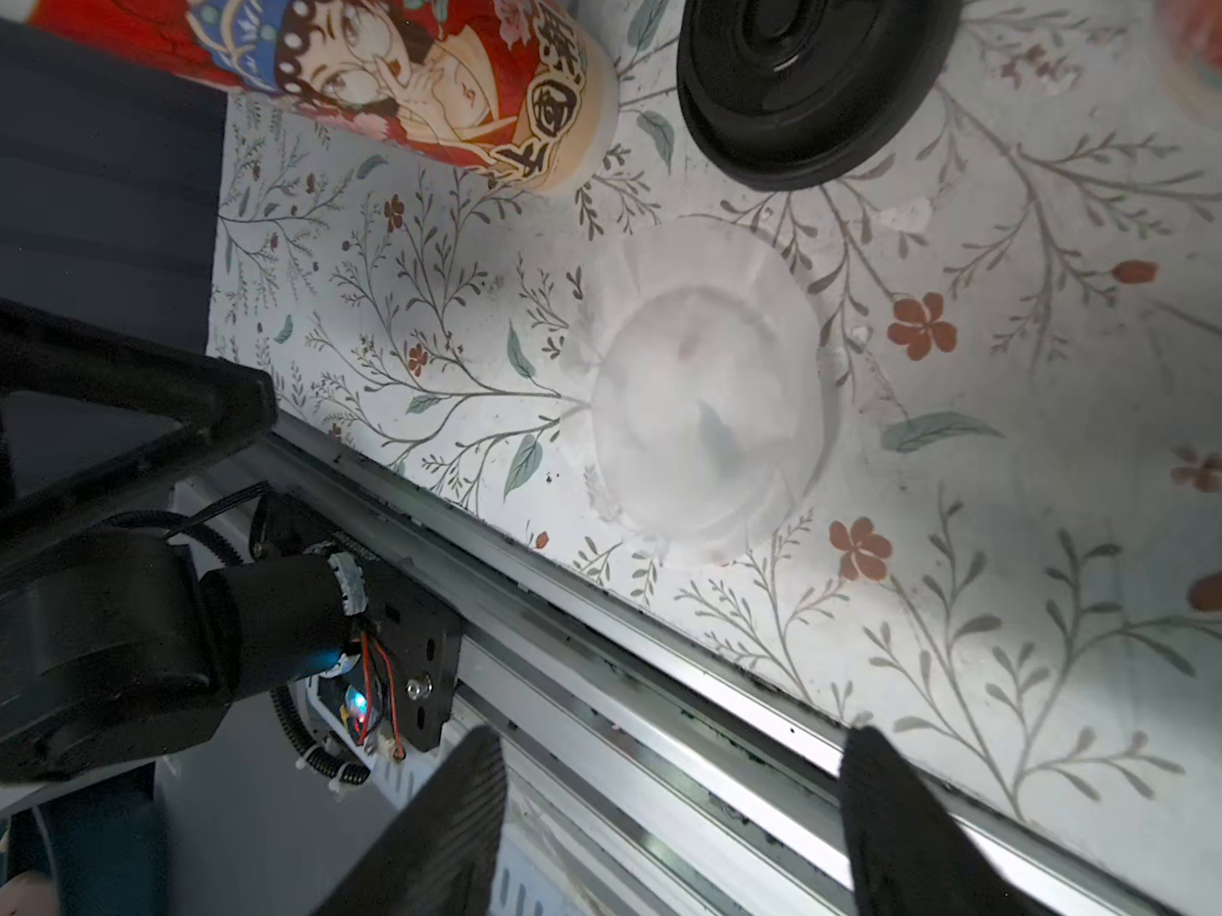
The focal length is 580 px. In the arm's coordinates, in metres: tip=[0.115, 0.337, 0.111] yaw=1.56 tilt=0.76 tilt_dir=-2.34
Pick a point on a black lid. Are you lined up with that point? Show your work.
Black lid: at (821, 19)
Where the gripper would land if lowered straight down: (865, 624)
Gap right in the image ~ -0.005 m
Gap up in the image ~ 0.164 m
Image right, in the arm's axes = (cos(yaw), sin(yaw)) = (cos(1.56), sin(1.56)) = (0.011, 1.000)
Image up, in the arm's axes = (-sin(yaw), cos(yaw)) = (-1.000, 0.011)
Move = gap right * image right + gap up * image up = -0.005 * (0.011, 1.000) + 0.164 * (-1.000, 0.011) = (-0.164, -0.003) m
New position = tip + move = (0.115, 0.337) + (-0.164, -0.003) = (-0.049, 0.334) m
Distance to move = sqrt((-0.164)**2 + (-0.003)**2) = 0.164 m
Lined up (within 0.02 m)? 0.164 >= 0.02, so no
